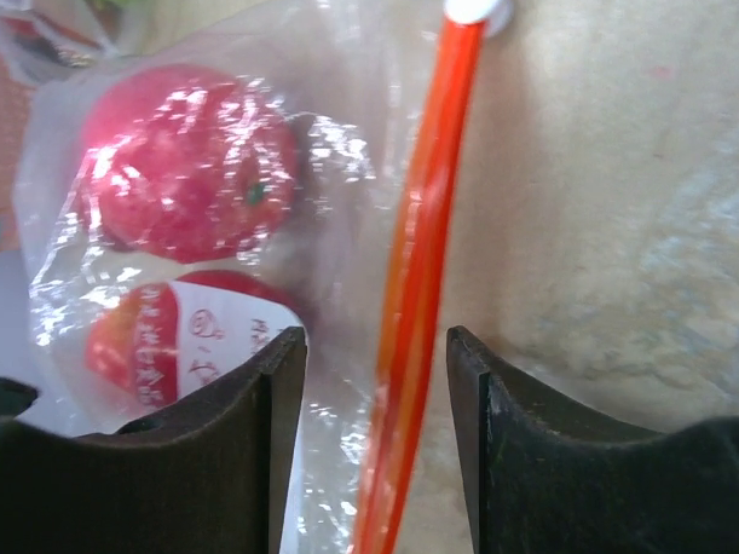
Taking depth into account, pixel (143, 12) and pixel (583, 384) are 0.321 m apart.
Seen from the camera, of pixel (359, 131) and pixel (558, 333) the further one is pixel (359, 131).
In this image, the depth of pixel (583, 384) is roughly 0.133 m.
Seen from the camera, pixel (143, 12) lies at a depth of 0.294 m.
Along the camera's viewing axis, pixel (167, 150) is 0.178 m out.
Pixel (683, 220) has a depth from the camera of 0.108 m.
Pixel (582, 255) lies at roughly 0.127 m from the camera.
